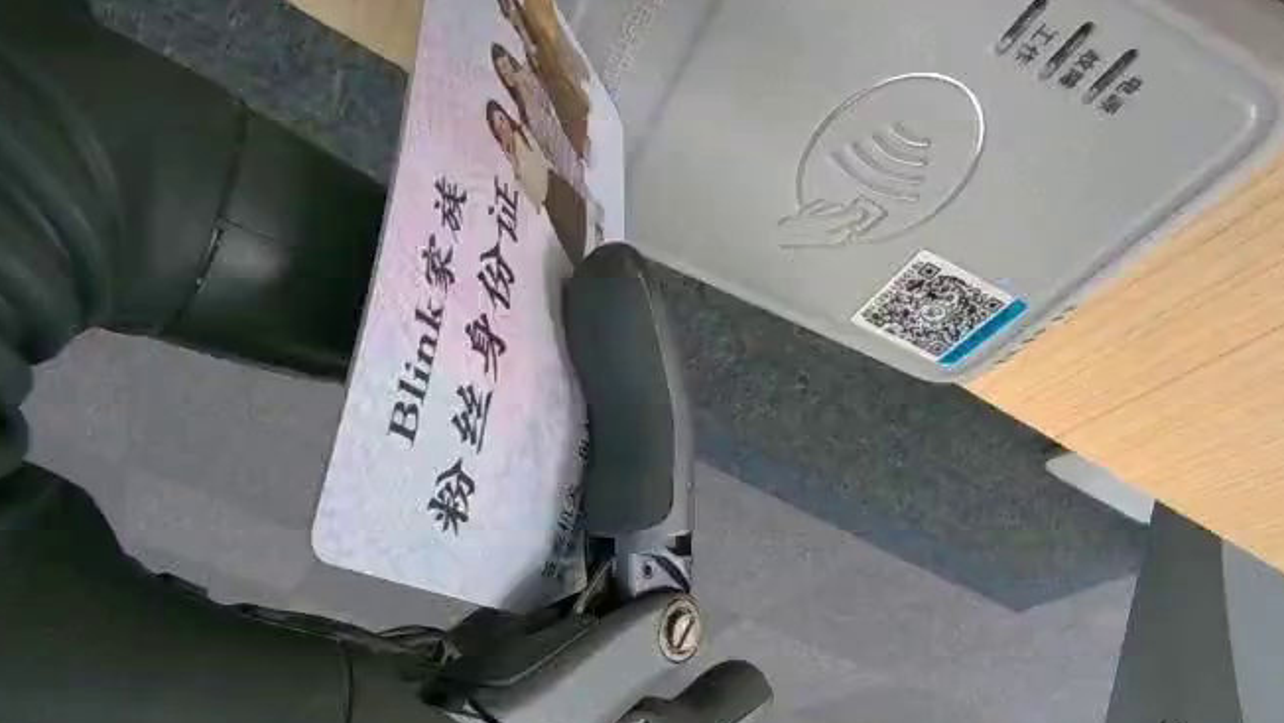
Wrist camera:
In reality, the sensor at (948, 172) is 2.8 centimeters wide.
